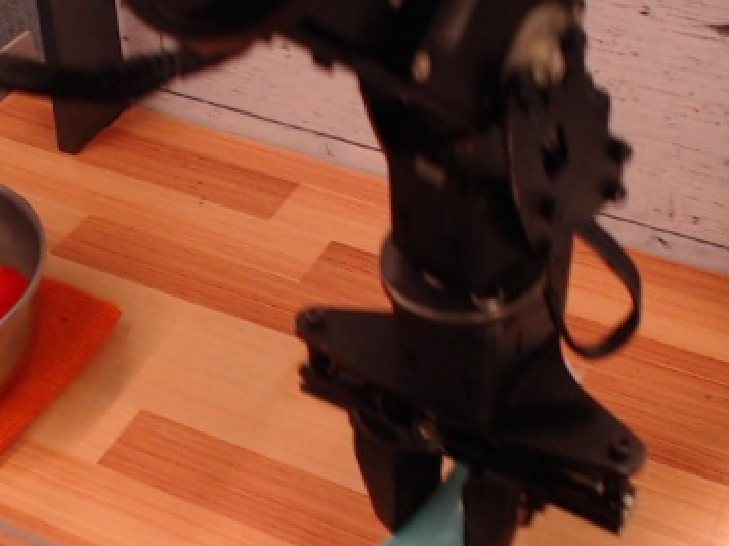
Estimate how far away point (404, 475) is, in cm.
36.8
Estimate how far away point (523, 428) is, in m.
0.320
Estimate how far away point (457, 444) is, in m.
0.346
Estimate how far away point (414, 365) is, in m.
0.321
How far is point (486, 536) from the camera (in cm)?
35.2
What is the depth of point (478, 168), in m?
0.267
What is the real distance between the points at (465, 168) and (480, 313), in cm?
3.6
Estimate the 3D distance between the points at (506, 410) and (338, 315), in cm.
5.7
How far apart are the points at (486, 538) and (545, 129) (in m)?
0.140
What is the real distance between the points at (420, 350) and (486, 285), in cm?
3.6
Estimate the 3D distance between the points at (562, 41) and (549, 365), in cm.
11.1
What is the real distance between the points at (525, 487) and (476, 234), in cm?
8.4
